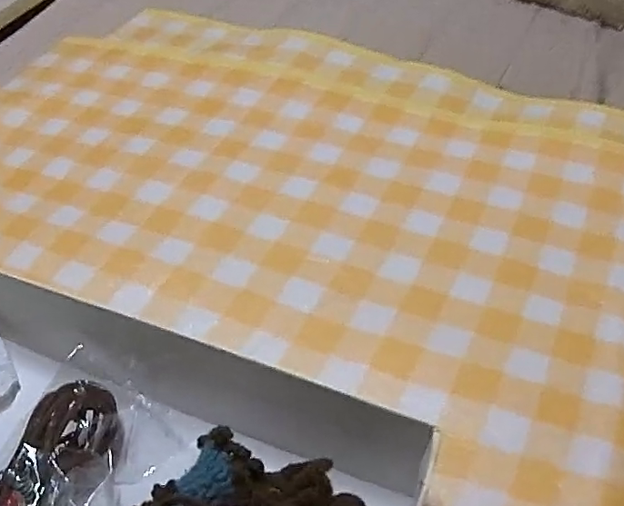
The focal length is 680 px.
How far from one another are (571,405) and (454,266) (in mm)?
102

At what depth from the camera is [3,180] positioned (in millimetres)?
421

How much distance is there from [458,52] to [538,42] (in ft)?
0.27

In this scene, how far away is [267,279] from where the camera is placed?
1.151 feet

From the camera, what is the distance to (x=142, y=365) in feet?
0.90

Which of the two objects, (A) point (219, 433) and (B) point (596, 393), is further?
(B) point (596, 393)

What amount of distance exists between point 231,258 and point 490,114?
0.726ft

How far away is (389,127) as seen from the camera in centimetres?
45.2

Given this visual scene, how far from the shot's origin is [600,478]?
0.832 ft

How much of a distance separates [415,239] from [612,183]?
0.14 meters

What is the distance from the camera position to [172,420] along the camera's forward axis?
278 millimetres

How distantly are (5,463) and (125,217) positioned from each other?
0.19 metres

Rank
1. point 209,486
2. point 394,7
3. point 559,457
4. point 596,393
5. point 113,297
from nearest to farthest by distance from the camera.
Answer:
1. point 209,486
2. point 559,457
3. point 596,393
4. point 113,297
5. point 394,7

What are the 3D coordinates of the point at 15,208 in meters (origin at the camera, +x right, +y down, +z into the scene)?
(-0.184, -0.033, 0.397)

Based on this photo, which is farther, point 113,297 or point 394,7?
point 394,7

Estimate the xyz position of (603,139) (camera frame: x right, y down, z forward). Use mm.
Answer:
(196, -82, 424)

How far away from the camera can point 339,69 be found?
0.51 metres

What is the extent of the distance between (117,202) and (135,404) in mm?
157

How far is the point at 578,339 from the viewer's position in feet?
1.02

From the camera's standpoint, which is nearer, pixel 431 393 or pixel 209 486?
pixel 209 486

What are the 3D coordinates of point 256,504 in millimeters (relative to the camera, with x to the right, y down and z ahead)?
(-17, 80, 204)

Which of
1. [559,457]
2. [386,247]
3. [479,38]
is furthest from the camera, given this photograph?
[479,38]

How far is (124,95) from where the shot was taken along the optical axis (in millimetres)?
489
